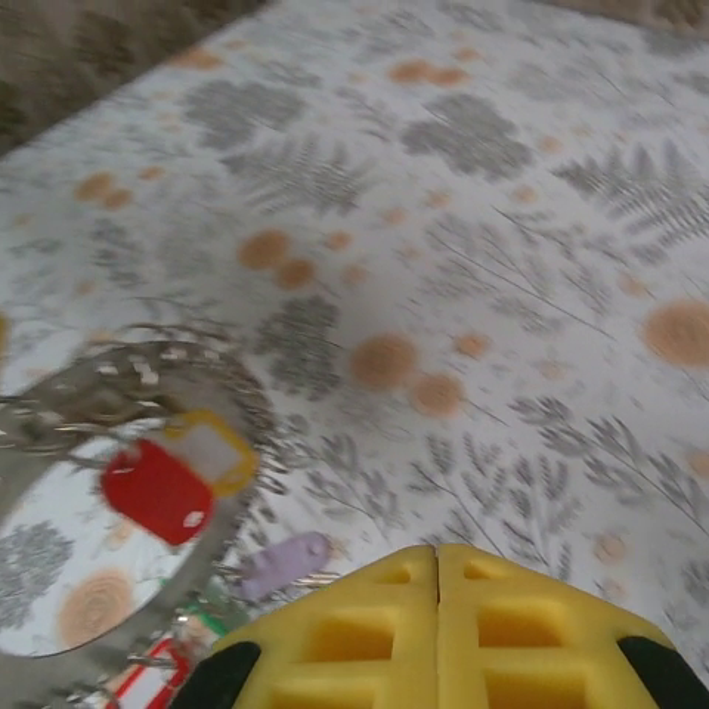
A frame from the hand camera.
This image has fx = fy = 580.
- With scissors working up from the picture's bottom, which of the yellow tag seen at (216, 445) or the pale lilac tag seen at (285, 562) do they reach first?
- The pale lilac tag
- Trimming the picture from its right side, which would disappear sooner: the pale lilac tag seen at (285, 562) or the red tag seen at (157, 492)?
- The pale lilac tag
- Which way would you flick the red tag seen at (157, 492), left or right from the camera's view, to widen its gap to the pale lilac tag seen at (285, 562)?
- Left
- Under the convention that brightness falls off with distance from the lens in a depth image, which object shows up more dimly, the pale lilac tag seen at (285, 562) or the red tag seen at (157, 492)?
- The pale lilac tag
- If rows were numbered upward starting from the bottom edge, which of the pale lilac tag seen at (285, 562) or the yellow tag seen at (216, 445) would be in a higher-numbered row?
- The yellow tag
